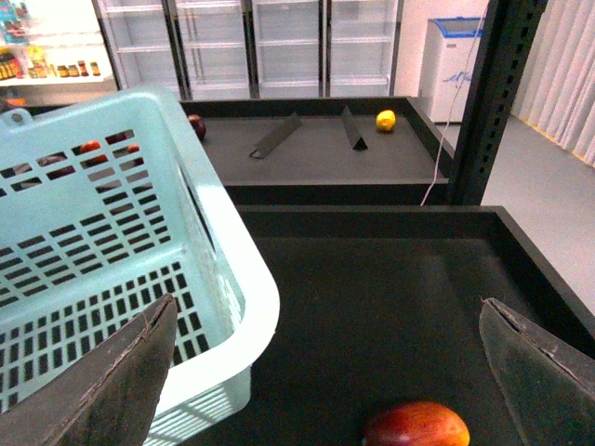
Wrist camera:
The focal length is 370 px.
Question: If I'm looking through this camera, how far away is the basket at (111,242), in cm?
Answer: It's roughly 39.6 centimeters from the lens.

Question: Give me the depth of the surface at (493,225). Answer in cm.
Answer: Close to 77.3 centimeters.

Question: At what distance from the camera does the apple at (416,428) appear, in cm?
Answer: Maybe 40.7 centimeters.

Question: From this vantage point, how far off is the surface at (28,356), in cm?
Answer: 37.5 centimeters, roughly.

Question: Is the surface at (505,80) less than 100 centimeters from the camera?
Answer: yes

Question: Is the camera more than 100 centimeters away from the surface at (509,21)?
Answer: no

